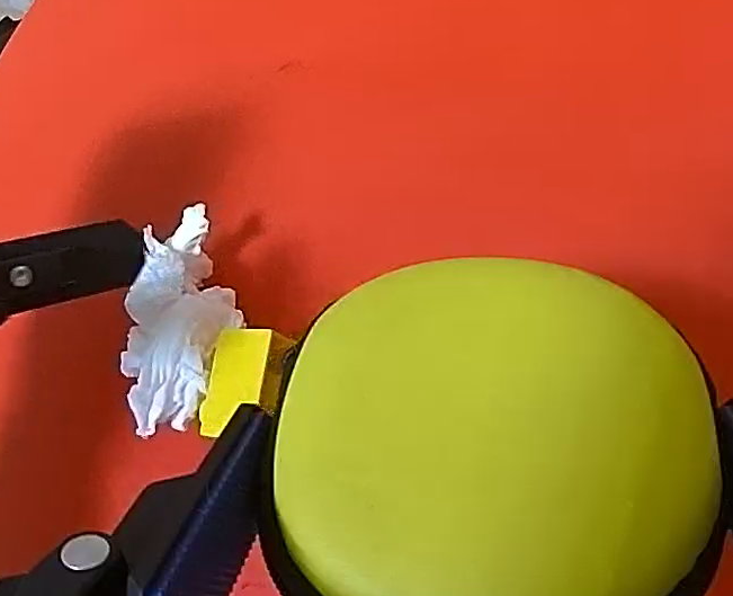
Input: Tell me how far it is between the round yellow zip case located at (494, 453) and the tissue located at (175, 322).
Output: About 5.4 in.
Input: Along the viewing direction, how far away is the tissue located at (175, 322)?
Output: About 8.2 in.
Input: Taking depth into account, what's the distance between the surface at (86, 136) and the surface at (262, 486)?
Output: About 11.1 in.
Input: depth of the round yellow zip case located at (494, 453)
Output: About 3.8 in.
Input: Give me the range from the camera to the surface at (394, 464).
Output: About 3.9 in.
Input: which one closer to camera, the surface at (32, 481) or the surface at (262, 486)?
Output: The surface at (262, 486).
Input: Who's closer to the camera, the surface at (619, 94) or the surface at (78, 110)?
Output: The surface at (619, 94).
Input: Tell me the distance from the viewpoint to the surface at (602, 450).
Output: About 3.7 in.
